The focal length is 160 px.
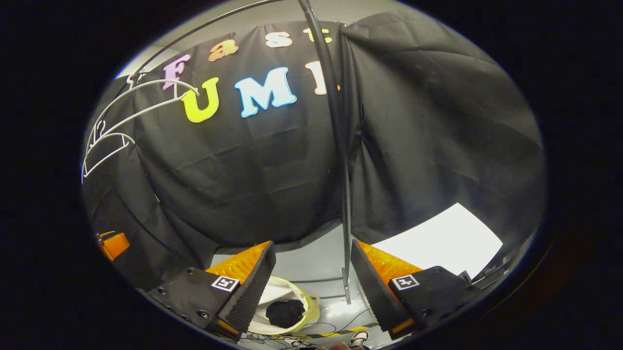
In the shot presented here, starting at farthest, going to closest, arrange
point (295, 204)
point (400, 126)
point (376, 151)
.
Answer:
point (295, 204), point (376, 151), point (400, 126)

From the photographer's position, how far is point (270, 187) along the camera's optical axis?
0.995 m

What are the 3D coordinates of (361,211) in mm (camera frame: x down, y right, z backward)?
(281, 374, -1136)

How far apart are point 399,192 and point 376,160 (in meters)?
0.267

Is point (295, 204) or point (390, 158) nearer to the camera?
point (390, 158)

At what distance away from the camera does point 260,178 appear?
37.65 inches

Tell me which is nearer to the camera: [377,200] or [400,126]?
[400,126]

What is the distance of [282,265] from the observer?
3.382ft

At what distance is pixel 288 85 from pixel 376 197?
0.991 meters

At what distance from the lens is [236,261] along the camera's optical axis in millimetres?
93

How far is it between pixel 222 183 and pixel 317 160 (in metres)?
0.651

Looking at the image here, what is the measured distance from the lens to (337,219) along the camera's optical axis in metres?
1.332

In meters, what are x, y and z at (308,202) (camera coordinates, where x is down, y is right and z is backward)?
(0.193, -0.031, -1.118)

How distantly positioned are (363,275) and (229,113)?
1023mm

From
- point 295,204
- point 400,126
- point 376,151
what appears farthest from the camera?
point 295,204

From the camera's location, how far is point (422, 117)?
1.875 ft

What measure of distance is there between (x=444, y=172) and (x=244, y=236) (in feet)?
4.716

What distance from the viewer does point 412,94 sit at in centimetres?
56.0

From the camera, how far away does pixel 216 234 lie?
3.359 ft

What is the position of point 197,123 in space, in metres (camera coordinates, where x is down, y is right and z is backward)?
(-0.399, -0.731, -0.734)

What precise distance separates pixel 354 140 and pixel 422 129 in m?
0.449

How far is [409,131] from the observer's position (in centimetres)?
66.7

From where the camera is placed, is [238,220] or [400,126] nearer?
[400,126]
